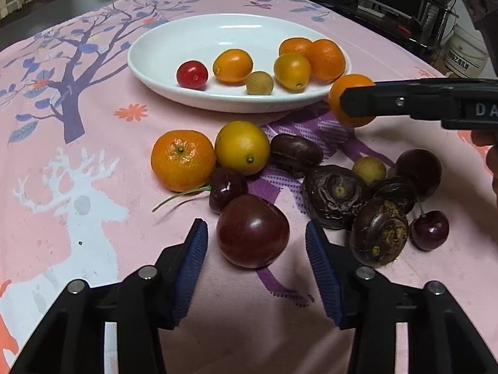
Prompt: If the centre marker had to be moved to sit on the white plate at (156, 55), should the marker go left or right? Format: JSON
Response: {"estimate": "left"}

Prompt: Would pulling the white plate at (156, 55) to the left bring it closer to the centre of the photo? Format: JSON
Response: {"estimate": "no"}

